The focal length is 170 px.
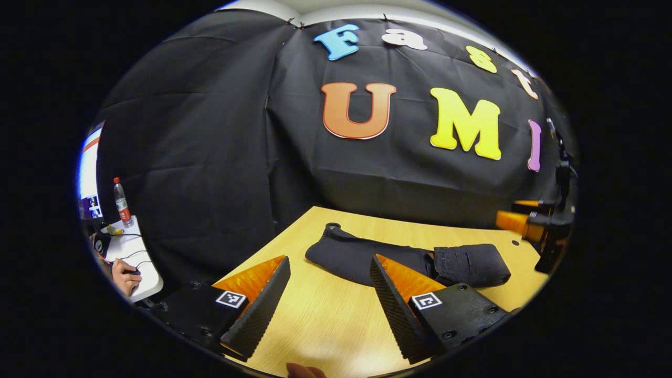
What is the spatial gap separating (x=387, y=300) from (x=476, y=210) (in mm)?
759

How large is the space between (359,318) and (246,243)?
2.527 feet

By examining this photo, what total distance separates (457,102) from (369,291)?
2.672ft

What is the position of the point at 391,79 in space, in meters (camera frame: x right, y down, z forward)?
(0.246, -0.556, 0.547)

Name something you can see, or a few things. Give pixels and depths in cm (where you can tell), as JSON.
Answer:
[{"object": "white desk", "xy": [137, 257]}, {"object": "bare wooden table", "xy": [325, 325]}, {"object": "water bottle", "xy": [121, 195]}, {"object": "lit monitor", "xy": [88, 181]}, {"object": "waist-folded jeans", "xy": [362, 257], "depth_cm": 39.9}]

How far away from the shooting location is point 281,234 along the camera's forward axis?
1.678 ft

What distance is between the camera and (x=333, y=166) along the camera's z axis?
74.5cm

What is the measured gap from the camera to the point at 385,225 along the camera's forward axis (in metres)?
0.643

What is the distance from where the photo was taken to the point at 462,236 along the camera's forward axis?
0.532m

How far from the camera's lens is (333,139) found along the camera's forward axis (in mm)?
713

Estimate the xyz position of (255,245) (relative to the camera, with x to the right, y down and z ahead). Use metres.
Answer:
(-0.449, 0.343, 0.832)

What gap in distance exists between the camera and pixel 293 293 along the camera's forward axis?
11.13 inches

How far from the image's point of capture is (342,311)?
24.6cm

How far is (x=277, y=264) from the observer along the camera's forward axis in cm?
12.0

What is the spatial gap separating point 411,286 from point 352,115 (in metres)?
0.724

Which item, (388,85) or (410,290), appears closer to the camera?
(410,290)

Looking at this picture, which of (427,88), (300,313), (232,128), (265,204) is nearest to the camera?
(300,313)

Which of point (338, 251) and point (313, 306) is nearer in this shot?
point (313, 306)
